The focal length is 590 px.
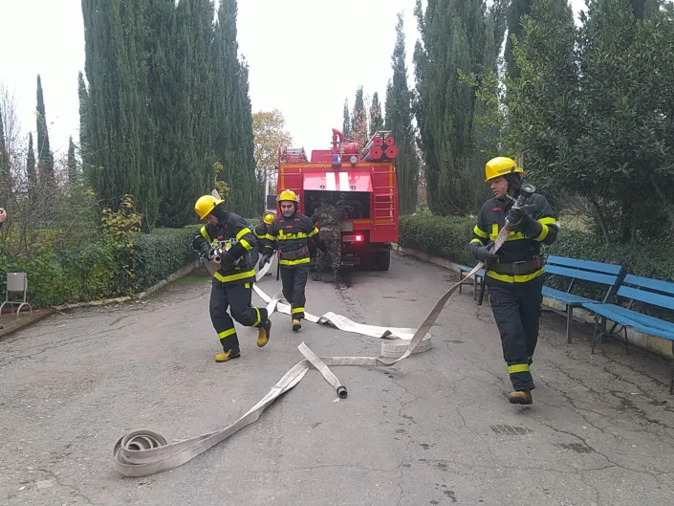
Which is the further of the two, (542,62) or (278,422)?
(542,62)

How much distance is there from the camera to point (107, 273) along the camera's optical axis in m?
10.4

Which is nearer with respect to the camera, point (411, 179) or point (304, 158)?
point (304, 158)

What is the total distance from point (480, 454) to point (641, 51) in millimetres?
5632

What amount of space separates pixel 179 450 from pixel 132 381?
2.13 meters

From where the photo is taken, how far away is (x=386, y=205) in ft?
46.9

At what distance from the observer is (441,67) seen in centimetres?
1839

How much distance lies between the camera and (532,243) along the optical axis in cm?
501

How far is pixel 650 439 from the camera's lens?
14.0ft

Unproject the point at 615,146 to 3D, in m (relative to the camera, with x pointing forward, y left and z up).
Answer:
(7.04, -3.26, 1.25)

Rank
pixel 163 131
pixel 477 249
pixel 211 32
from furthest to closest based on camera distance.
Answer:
pixel 211 32 > pixel 163 131 > pixel 477 249

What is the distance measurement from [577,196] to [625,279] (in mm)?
3636

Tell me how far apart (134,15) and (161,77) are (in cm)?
195

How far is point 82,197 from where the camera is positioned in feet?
35.5

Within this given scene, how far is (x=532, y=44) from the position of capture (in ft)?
27.5

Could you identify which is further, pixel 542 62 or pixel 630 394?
pixel 542 62

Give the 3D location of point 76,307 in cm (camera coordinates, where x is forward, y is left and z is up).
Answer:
(980, 439, -92)

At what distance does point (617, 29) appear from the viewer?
25.3 feet

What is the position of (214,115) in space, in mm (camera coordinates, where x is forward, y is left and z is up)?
(21327, 4455, 5005)

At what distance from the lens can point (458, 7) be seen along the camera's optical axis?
18.4 m

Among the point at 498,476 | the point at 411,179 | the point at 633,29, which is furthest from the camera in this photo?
the point at 411,179

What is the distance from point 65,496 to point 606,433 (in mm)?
3662

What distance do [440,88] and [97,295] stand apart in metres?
12.4
